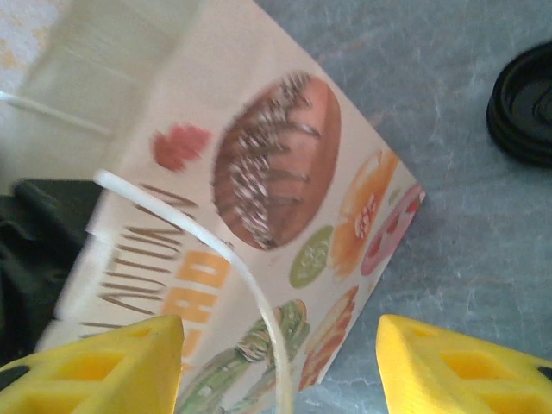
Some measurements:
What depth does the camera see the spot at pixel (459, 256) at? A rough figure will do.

11 inches.

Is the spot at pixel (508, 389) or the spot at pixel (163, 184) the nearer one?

The spot at pixel (508, 389).

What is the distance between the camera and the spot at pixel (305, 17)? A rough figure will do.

17 inches.

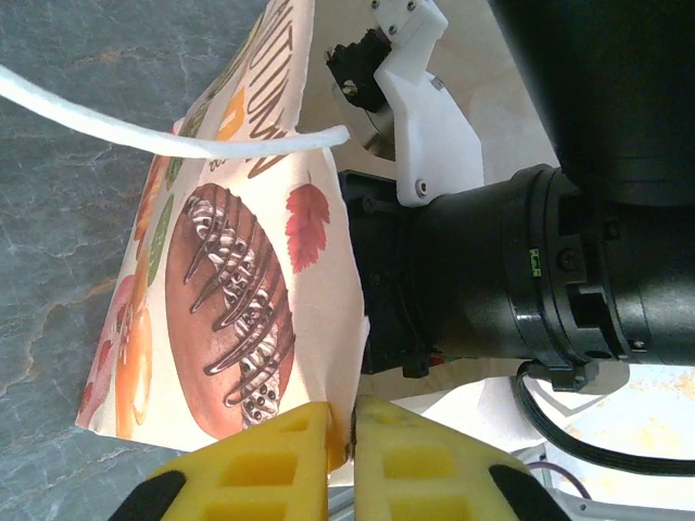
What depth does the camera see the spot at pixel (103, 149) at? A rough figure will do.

12 inches.

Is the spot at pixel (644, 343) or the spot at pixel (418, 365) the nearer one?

The spot at pixel (644, 343).

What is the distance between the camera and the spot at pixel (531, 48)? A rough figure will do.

3 inches.

